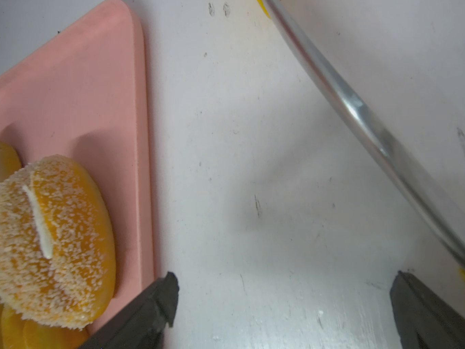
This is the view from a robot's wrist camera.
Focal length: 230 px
<question>Is the sugared bun farther from the camera or closer to it than the pink tray at (65, 82)?</question>
<answer>Closer.</answer>
<question>Are the parallel jaws to the left of the sugared bun?</question>
<answer>No.</answer>
<question>For the sugared bun to reach the pink tray at (65, 82), which vertical direction in the image does it need to move?</question>
<answer>Up.</answer>
<question>Hey, if someone wanted to slide the pink tray at (65, 82) so it lines up with the gripper, would they push it right or left in the photo?</question>
<answer>Right.</answer>
